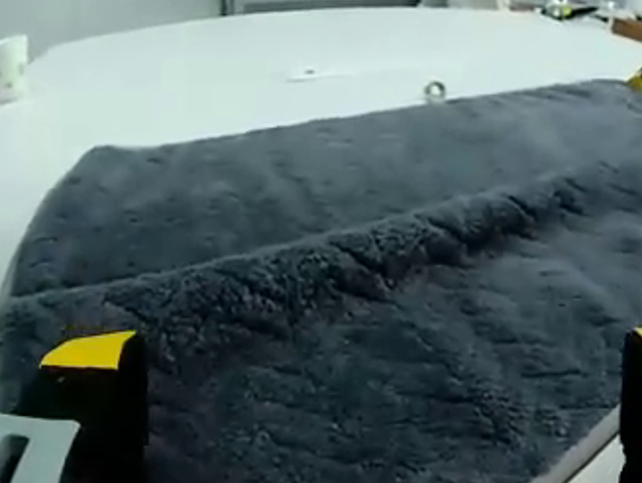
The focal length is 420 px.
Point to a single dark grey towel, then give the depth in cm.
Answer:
[391, 275], 18.6 cm

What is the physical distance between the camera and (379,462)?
0.124 m

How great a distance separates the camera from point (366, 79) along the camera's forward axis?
0.454 m

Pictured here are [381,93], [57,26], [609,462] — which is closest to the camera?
[609,462]

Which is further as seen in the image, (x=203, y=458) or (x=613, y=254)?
(x=613, y=254)

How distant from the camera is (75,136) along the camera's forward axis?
0.343 metres

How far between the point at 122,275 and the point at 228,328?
0.229 ft

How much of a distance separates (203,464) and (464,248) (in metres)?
0.153

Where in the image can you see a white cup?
[2, 63]

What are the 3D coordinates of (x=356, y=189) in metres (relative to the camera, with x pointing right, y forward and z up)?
(0.022, 0.253, 0.032)

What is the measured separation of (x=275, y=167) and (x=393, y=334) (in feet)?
0.496

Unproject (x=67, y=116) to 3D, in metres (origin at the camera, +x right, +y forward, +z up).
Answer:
(-0.287, 0.386, 0.119)

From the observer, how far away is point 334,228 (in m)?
0.223

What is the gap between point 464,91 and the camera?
42.4 cm

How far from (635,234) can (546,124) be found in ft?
0.560

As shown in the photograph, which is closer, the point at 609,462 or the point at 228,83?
the point at 609,462

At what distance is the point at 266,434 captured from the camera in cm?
13.2

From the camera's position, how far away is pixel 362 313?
0.175 m

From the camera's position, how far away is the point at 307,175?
26.7 centimetres
